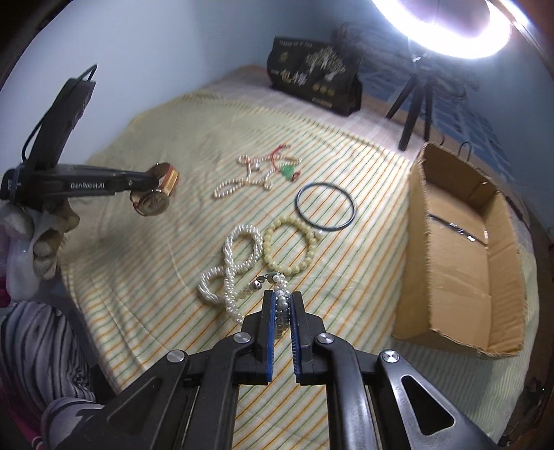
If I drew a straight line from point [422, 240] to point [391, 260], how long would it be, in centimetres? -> From point [422, 240] to point [391, 260] it is 5.5 centimeters.
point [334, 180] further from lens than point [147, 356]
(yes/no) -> Yes
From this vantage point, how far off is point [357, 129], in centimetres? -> The camera sees point [357, 129] at a depth of 34.0 centimeters.
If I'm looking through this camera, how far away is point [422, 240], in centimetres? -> Point [422, 240] sits 15.7 centimeters from the camera.
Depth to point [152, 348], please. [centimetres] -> Measured from the camera, point [152, 348] is 16.3 centimeters away.
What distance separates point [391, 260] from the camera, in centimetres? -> The camera sees point [391, 260] at a depth of 20.7 centimeters.
